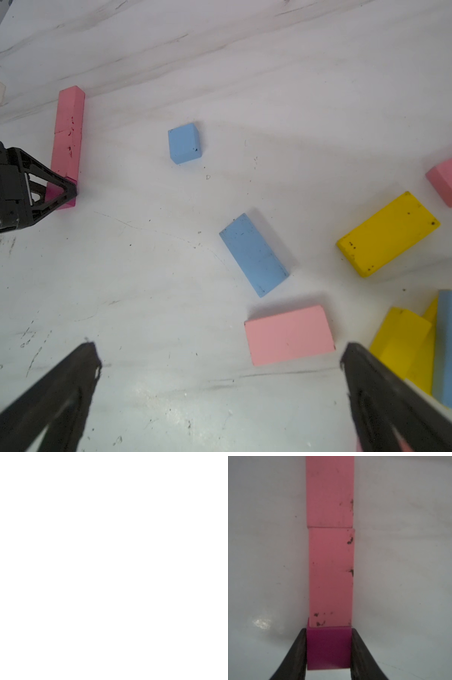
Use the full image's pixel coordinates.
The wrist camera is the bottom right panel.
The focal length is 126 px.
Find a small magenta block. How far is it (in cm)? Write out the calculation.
Location: (328, 646)
Endpoints: (329, 627), (329, 669)
Size in the image = 669 - 627 = 42 px
True size ~ 2.7 cm
Distance from the camera = focal length * true size / size in the image = 126 * 2.7 / 42 = 8.1 cm
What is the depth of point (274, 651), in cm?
9.7
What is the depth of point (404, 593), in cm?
9.9
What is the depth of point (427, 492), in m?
0.091
